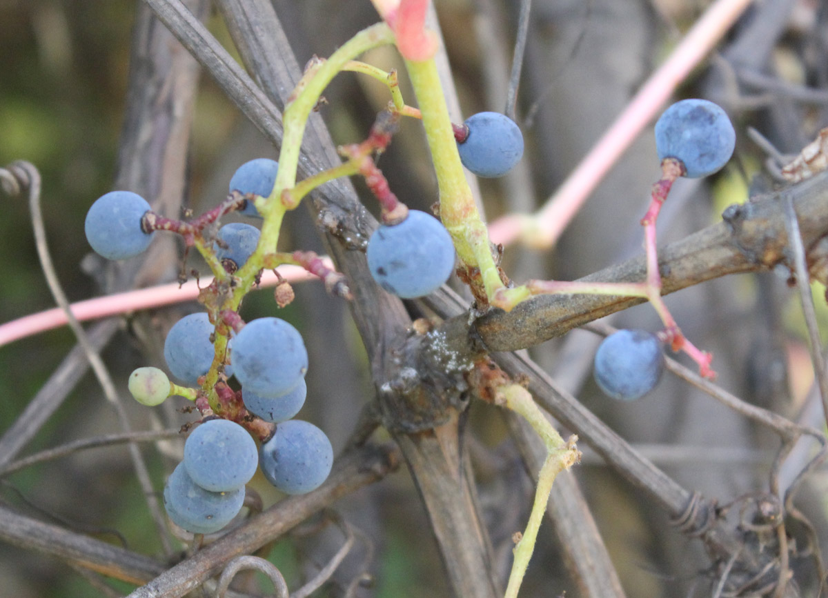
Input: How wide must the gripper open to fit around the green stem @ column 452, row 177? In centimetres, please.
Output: 0.3 centimetres
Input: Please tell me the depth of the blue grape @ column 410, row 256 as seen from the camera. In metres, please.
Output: 0.109 metres
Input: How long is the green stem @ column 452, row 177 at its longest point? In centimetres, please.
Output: 2.6 centimetres
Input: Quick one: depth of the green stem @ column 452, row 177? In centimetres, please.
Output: 12.1 centimetres
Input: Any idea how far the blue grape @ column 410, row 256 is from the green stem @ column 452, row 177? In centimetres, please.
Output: 1.6 centimetres
